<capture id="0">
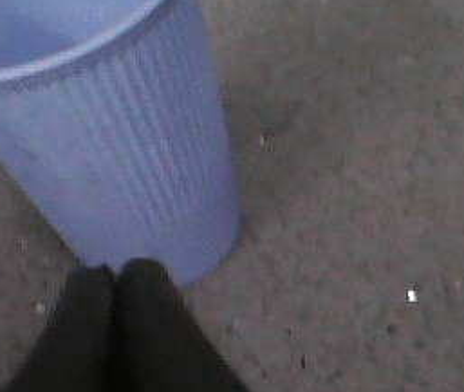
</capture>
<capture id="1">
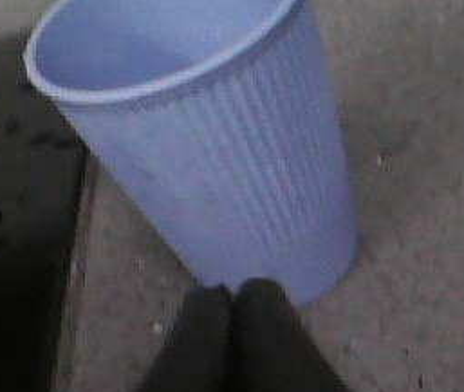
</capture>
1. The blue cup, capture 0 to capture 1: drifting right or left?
Right
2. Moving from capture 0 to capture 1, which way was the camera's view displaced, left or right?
Left
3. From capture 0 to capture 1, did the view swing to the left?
Yes
